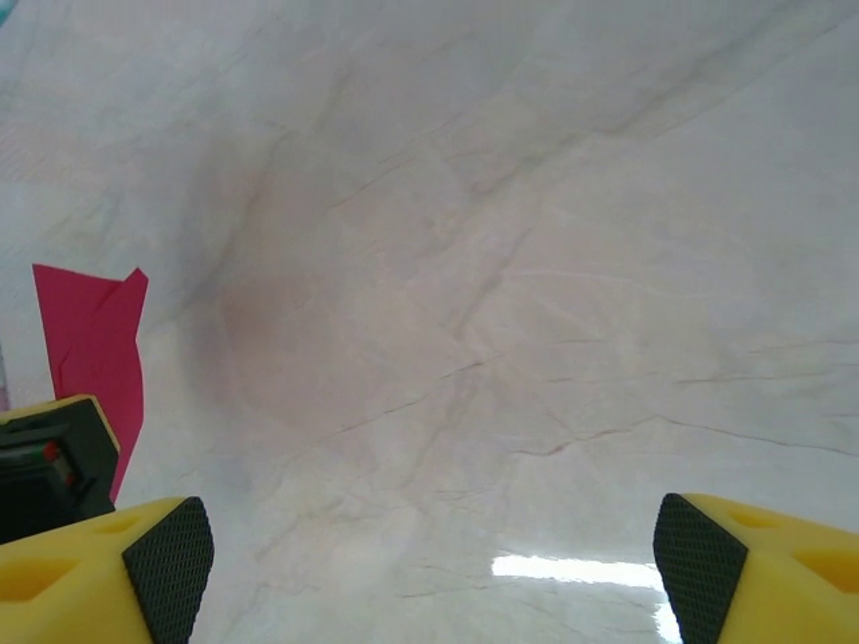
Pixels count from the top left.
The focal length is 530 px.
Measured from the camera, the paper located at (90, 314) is 310 mm away.
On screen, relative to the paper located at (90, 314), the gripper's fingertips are lower.
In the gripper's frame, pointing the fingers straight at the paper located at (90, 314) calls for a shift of 199 mm to the left and 59 mm down.
